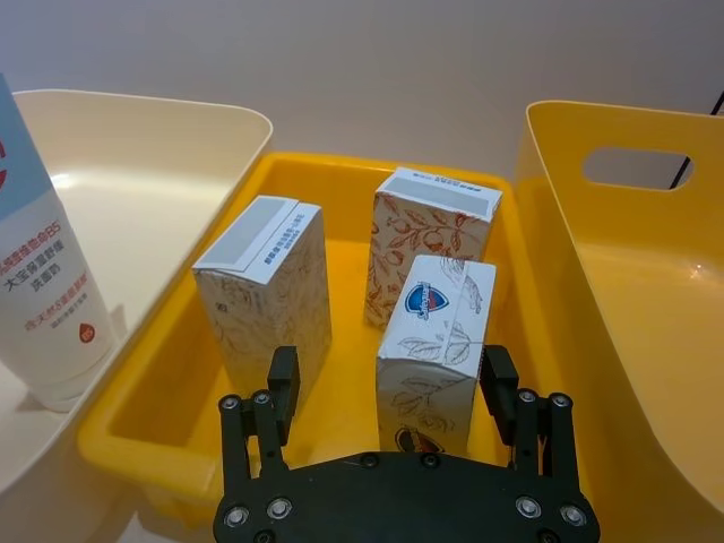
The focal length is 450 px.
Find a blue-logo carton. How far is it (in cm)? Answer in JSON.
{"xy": [436, 341], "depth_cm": 15.4}
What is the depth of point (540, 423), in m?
0.14
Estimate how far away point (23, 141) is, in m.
0.19
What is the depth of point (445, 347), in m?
0.15
